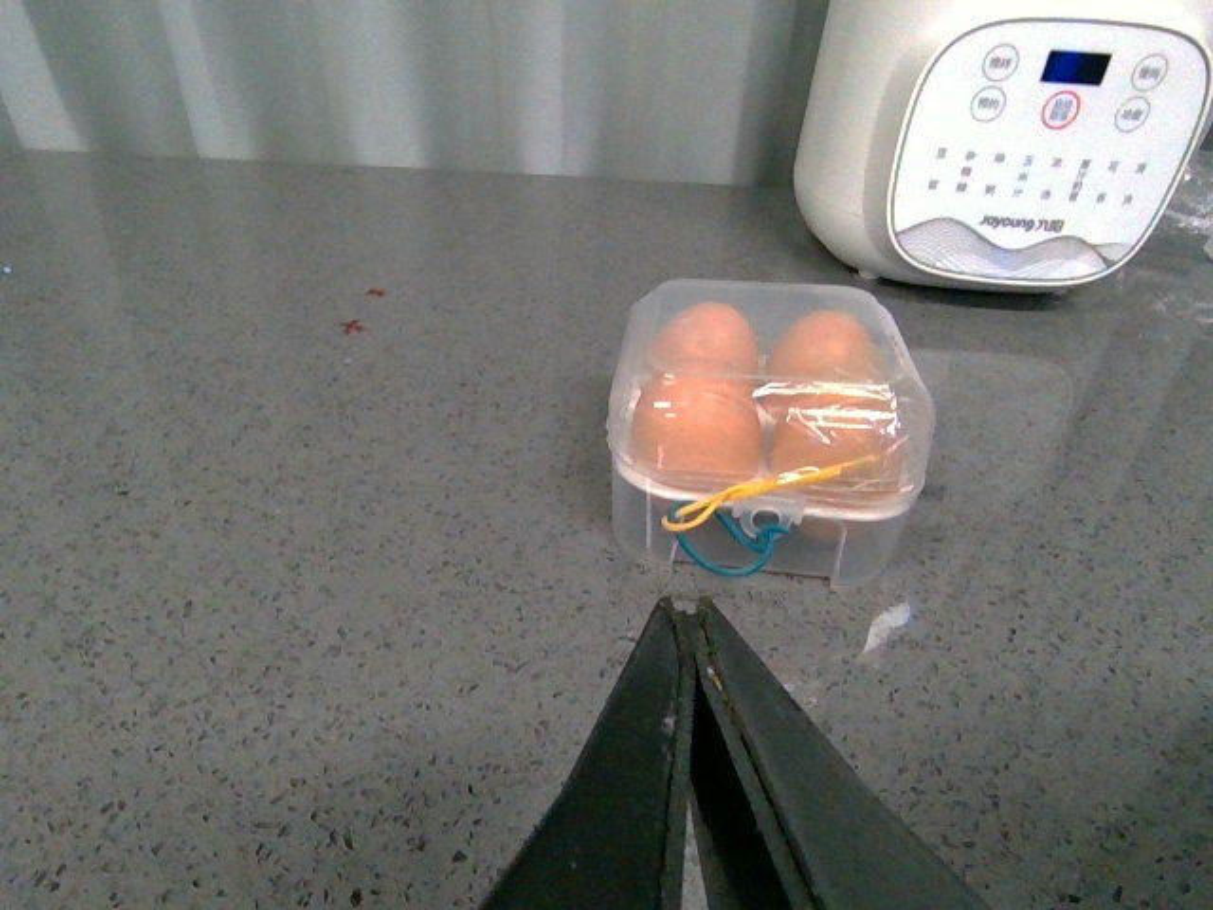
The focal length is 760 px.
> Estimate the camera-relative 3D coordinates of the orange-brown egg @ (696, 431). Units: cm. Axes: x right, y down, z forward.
[2.7, -1.1, 22.5]
